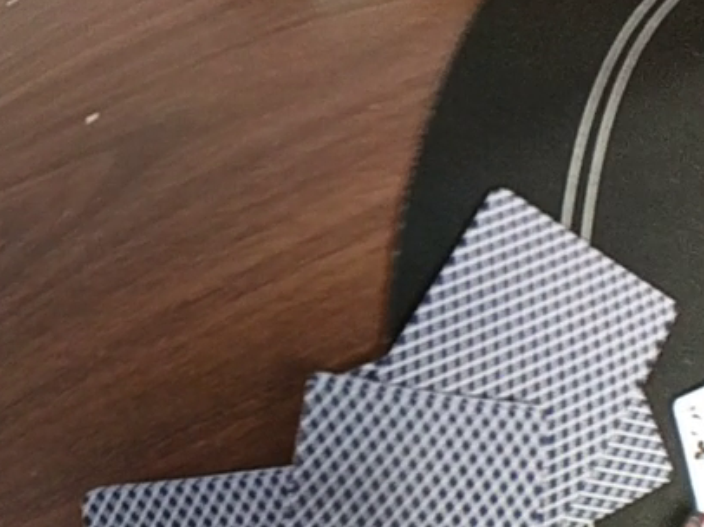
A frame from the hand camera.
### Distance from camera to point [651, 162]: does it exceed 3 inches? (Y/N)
Y

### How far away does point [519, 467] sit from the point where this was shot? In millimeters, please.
139 millimeters

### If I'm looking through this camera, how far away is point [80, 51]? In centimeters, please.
18.9 centimeters

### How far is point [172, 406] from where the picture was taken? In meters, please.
0.152 meters

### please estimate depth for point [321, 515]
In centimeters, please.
13.3 centimeters

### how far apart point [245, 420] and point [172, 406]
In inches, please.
0.8 inches

